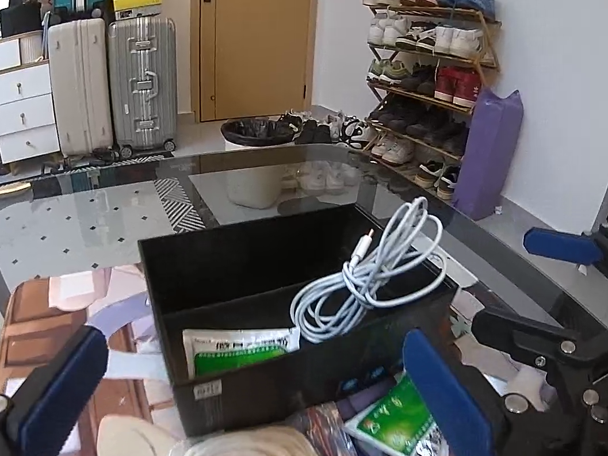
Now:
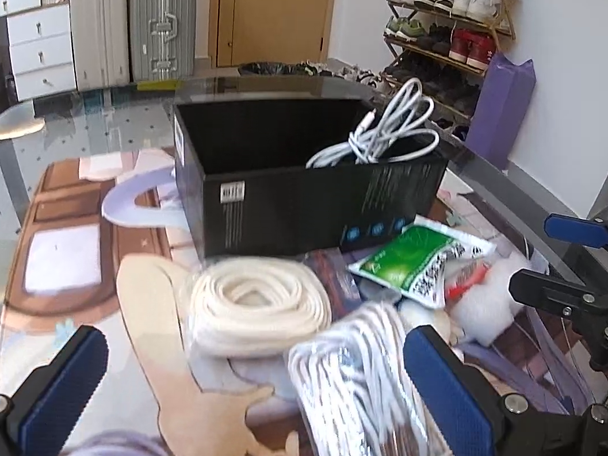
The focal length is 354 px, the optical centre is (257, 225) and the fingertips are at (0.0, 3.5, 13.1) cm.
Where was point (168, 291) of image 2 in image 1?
out of view
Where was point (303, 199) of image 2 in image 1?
[290, 376]
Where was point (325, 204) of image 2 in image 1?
[317, 369]
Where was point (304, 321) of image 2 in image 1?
out of view
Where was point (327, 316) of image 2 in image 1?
out of view
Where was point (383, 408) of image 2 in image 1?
out of view
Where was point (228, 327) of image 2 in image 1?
out of view
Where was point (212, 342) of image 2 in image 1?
out of view
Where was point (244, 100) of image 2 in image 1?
[219, 226]
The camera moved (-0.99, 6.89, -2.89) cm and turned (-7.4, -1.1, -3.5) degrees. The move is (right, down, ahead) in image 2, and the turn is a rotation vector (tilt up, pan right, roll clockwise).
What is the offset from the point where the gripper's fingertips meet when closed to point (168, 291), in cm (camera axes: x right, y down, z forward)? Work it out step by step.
Same point in image 1: out of view, so can't triangulate
Depth ≈ 20.7 cm
Right of the camera ≈ -5.4 cm
Down from the camera ≈ 4.0 cm
From the fingertips = (right, down, depth) − fingertips = (-5.4, 4.0, 20.7) − (0.0, 3.5, 13.1) = (-5.4, 0.5, 7.6) cm
Would closing now pinch that exact spot? no
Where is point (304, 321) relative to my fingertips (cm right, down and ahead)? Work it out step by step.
Same point in image 1: out of view, so can't triangulate
Depth ≈ 17.6 cm
Right of the camera = (x − centre x) × depth ÷ focal length = (304 − 257) × 17.6 ÷ 354 = 2.3 cm
Down from the camera = (y − centre y) × depth ÷ focal length = (321 − 225) × 17.6 ÷ 354 = 4.8 cm
From the fingertips = (right, down, depth) − fingertips = (2.3, 4.8, 17.6) − (0.0, 3.5, 13.1) = (2.3, 1.3, 4.5) cm
Would closing now pinch that exact spot? no
